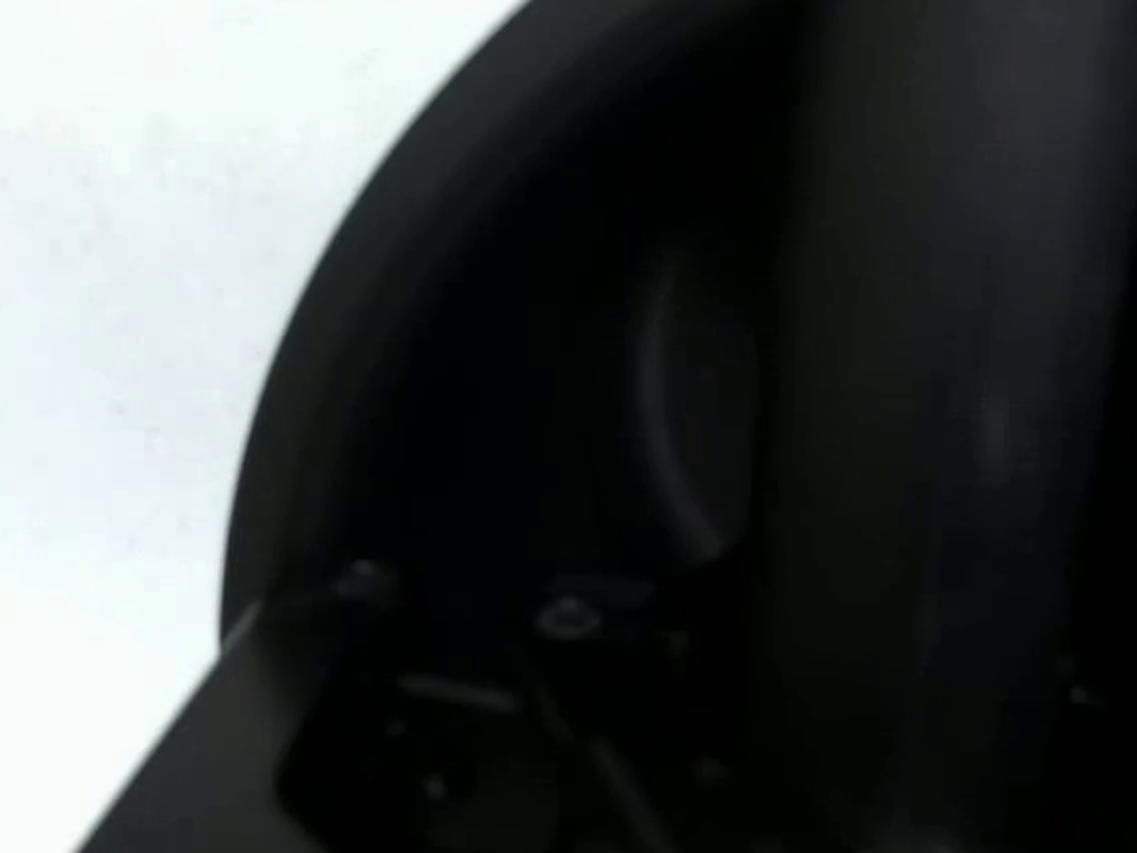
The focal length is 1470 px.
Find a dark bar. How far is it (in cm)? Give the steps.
Position in the image: (1000, 6)
Edge pixels: (775, 343), (1103, 394)
Span in the image = √((1103 - 775)² + (394 - 343)²) = 332 px
Physical span ≈ 2.8 cm
Depth = focal length · physical span / span in the image = 1470 · 2.8 / 332 = 12.4 cm
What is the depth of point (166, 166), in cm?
41.7
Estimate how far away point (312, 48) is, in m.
0.40
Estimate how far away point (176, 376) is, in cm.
42.9
